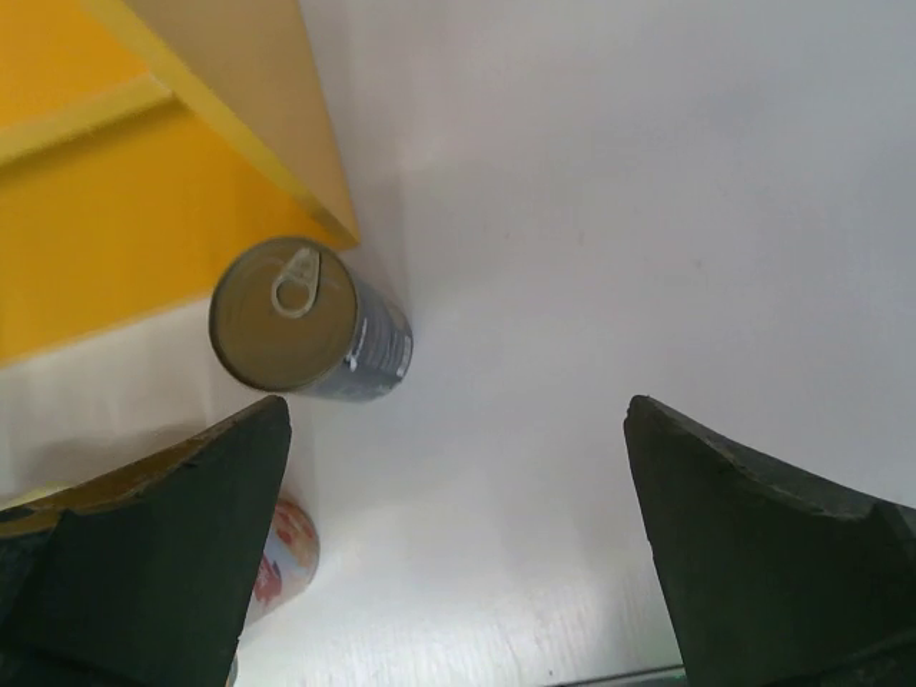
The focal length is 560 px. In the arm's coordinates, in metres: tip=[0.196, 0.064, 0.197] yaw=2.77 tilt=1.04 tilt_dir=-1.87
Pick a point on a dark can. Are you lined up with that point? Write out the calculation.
Dark can: at (296, 322)
Going straight down, the gripper lands at: (497, 416)
Error right in the image ≈ -0.086 m
Error up in the image ≈ 0.043 m
Image right, in the arm's axes = (cos(yaw), sin(yaw)) = (cos(2.77), sin(2.77)) = (-0.932, 0.363)
Image up, in the arm's axes = (-sin(yaw), cos(yaw)) = (-0.363, -0.932)
Move = error right × image right + error up × image up = -0.086 × (-0.932, 0.363) + 0.043 × (-0.363, -0.932) = (0.065, -0.071) m
Target = tip + move = (0.196, 0.064) + (0.065, -0.071) = (0.261, -0.007) m
Length of the move = √(0.065² + (-0.071)²) = 0.096 m
Lined up (within 0.02 m)? 0.096 ≥ 0.02, so no
